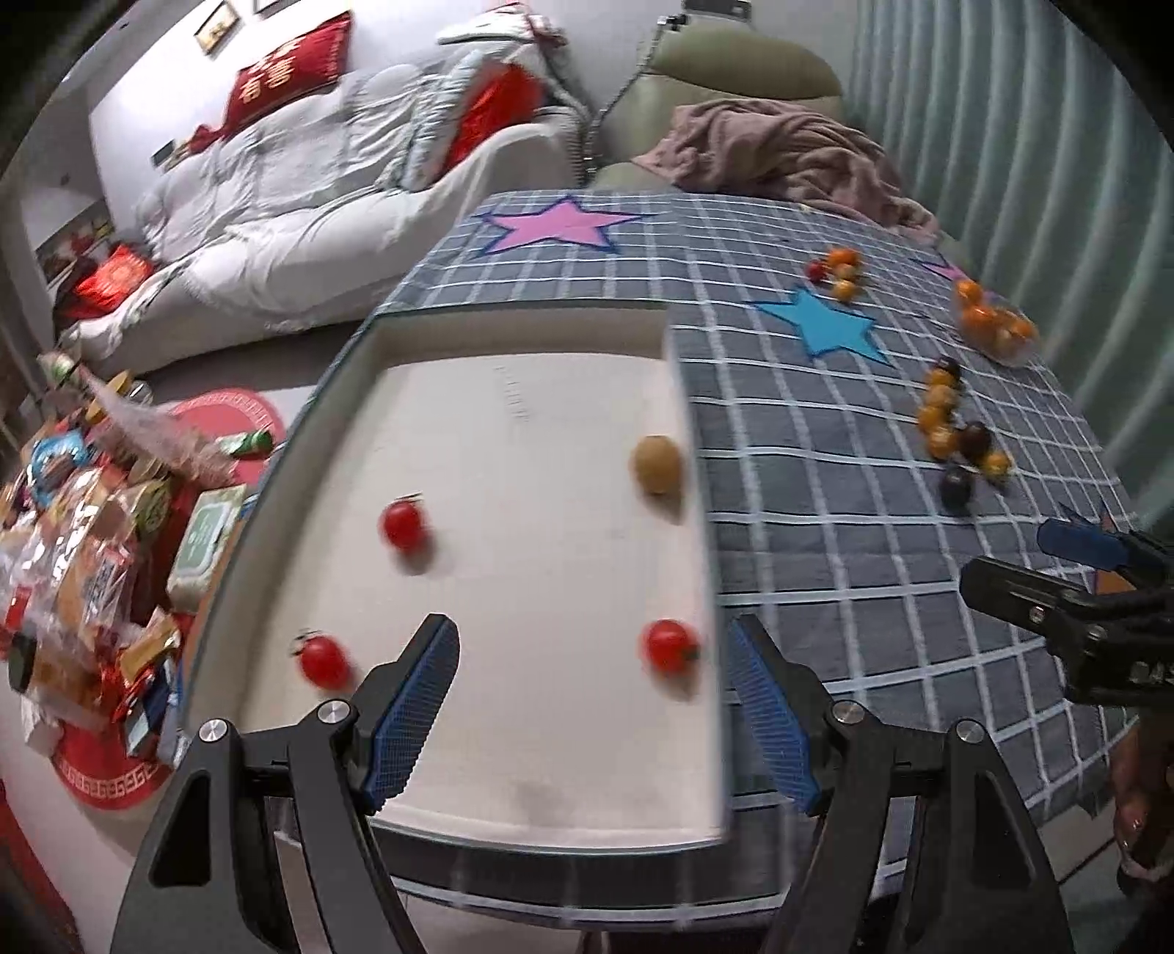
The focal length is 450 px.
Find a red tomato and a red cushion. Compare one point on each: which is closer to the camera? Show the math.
Red tomato: pixel (670, 647), depth ≈ 15.4 cm
Red cushion: pixel (483, 120), depth ≈ 80.0 cm
Depths: 15.4 < 80.0
Closer: red tomato
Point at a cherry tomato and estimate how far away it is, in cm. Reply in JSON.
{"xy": [323, 664], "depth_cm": 14.5}
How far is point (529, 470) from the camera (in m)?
0.223
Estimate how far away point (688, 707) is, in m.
0.154
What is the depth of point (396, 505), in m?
0.187
